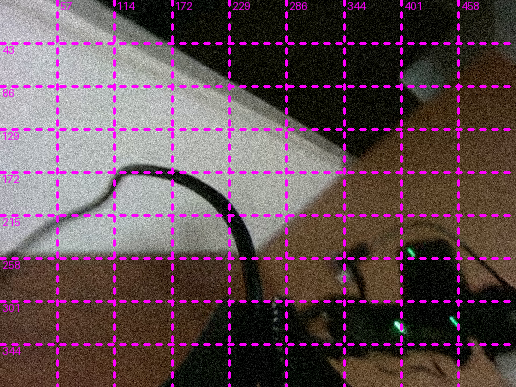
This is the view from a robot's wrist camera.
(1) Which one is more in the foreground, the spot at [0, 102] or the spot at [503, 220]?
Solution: The spot at [0, 102]
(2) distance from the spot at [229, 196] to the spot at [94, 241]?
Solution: 10.3in
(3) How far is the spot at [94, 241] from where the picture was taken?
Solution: 23.6in
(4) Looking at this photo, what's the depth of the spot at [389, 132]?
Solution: 34.8in
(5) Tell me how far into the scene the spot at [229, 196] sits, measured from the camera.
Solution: 27.7in
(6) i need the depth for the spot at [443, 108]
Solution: 32.7in
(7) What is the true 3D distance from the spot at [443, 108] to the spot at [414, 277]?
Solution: 22.7in
